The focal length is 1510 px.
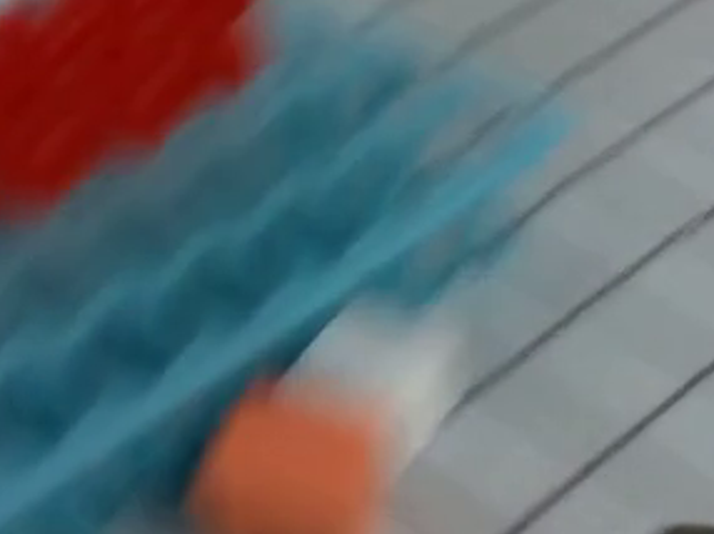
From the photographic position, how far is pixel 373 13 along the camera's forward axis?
0.60 metres

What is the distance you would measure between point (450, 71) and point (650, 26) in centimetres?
8.4

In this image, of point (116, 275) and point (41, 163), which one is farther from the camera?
point (116, 275)

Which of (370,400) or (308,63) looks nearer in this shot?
(370,400)

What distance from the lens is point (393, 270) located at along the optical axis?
0.43 m

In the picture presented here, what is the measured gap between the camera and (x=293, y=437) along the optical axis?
1.243 feet

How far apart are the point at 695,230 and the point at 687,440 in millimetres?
95

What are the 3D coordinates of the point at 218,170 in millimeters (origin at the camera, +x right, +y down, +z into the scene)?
(-39, -27, 426)

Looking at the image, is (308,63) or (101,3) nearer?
(101,3)

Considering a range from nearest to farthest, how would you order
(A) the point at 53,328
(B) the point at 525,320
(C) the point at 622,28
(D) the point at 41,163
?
(D) the point at 41,163
(A) the point at 53,328
(B) the point at 525,320
(C) the point at 622,28

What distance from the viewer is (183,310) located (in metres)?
0.40

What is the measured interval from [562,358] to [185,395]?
133mm

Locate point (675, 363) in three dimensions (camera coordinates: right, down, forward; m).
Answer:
(0.094, 0.028, 0.454)

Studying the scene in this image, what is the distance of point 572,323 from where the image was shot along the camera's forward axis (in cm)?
46.8

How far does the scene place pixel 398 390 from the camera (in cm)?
40.7

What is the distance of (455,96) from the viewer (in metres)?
0.48

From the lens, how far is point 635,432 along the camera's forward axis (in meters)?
0.43

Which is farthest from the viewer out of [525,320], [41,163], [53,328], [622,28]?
[622,28]

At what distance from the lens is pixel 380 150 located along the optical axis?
45.1cm

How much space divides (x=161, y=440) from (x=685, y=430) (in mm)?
149

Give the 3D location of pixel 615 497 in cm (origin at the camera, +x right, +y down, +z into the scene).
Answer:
(7.0, 6.2, 41.5)

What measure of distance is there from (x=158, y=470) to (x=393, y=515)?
6.4cm

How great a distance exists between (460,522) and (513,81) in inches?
8.30
